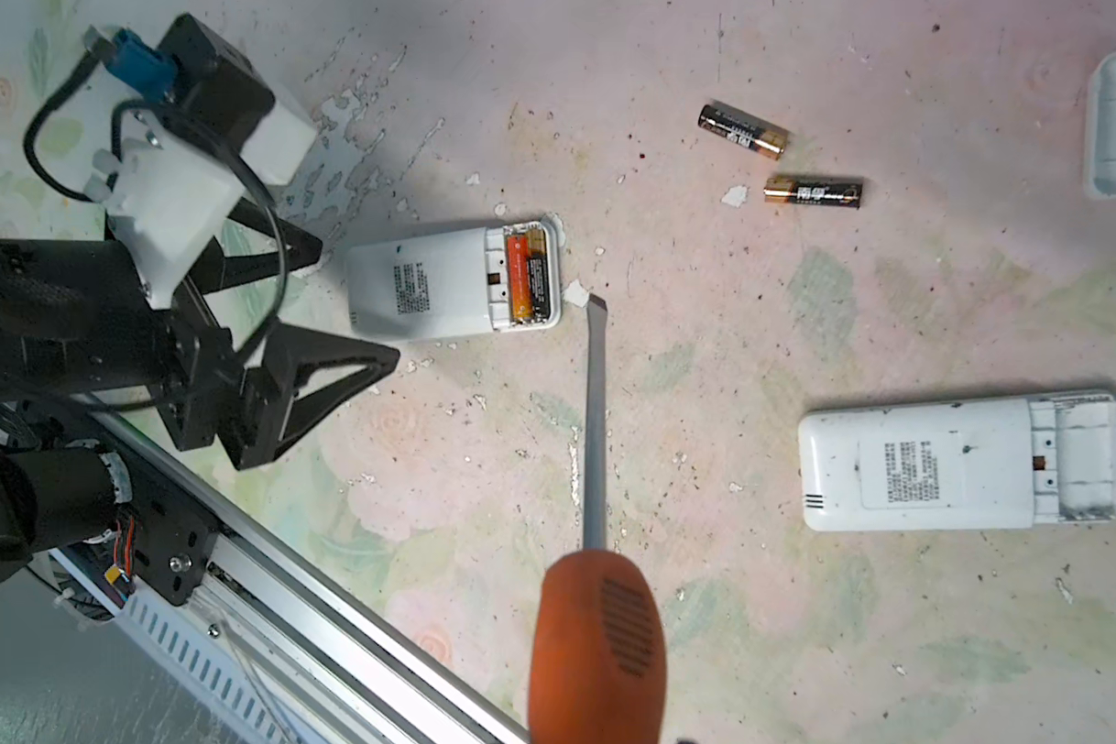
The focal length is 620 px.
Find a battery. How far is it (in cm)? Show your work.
Pixel: (754, 134)
Edge pixels: (701, 112), (785, 146)
Span in the image = sqrt((785 - 701)**2 + (146 - 112)**2) = 91 px
Actual span ~ 4.4 cm
Depth = focal length * actual span / span in the image = 620 * 4.4 / 91 = 30.0 cm
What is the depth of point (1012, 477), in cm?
26.9
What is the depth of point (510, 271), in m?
0.34
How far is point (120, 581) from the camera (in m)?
0.46
